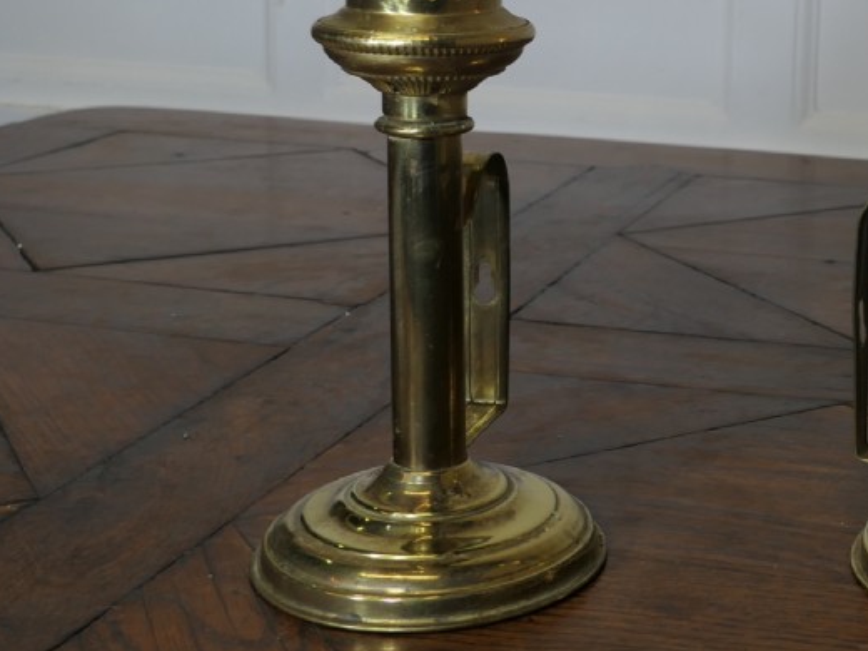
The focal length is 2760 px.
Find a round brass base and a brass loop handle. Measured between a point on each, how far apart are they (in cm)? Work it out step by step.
Round brass base: pixel (429, 550), depth ≈ 87.4 cm
Brass loop handle: pixel (863, 326), depth ≈ 92.7 cm
Offset in the image plane ≈ 15.4 cm
Depth offset = 92.7 - 87.4 = 5.3 cm
Distance = sqrt(offset in the image plane^2 + depth offset^2) = sqrt(15.4^2 + 5.3^2) = 16.3 cm
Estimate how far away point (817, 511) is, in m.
0.951
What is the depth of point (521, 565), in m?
0.877
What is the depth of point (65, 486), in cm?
96.6
